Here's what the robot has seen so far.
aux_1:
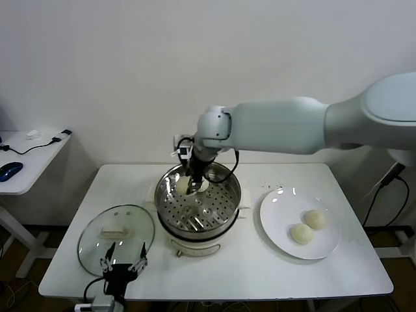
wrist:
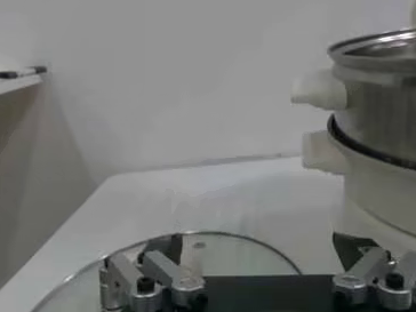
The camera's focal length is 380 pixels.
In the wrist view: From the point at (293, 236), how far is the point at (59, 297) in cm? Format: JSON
{"answer_cm": 27.3}
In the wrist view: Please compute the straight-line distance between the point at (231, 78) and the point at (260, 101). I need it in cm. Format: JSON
{"answer_cm": 6.7}
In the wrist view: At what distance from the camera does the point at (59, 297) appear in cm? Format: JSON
{"answer_cm": 42.4}
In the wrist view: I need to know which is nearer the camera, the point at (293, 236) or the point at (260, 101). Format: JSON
{"answer": "point at (293, 236)"}
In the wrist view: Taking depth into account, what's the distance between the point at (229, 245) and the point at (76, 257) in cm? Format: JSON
{"answer_cm": 20.1}
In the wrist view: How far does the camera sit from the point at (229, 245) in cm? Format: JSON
{"answer_cm": 45.4}
